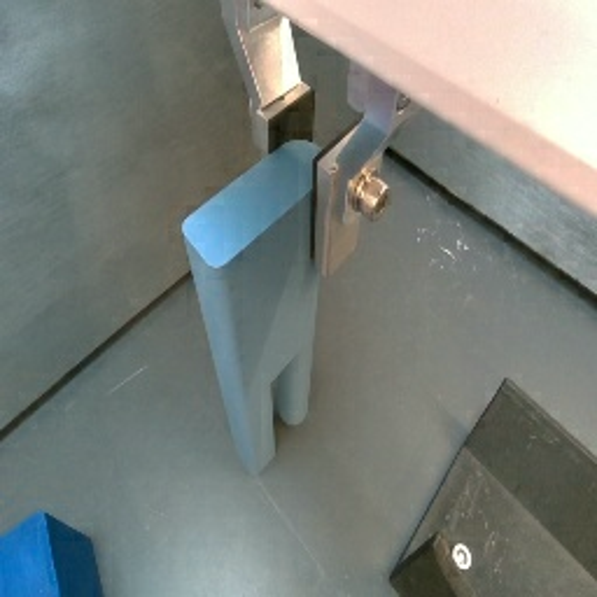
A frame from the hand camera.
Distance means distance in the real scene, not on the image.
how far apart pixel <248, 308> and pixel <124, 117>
Measured point to point, pixel <248, 308> and pixel <124, 117> are 19.4 centimetres apart.
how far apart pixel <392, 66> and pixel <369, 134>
Measured point to point, pixel <392, 66> and pixel <369, 134> are 2.8 centimetres apart.
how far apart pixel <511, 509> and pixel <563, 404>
Measured point to point, pixel <511, 509> and pixel <563, 404> are 7.8 centimetres apart.
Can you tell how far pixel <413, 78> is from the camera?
The camera sees pixel <413, 78> at a depth of 7.1 centimetres.
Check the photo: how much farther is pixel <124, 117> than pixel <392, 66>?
Pixel <124, 117> is more remote from the camera than pixel <392, 66> by 18.4 centimetres.
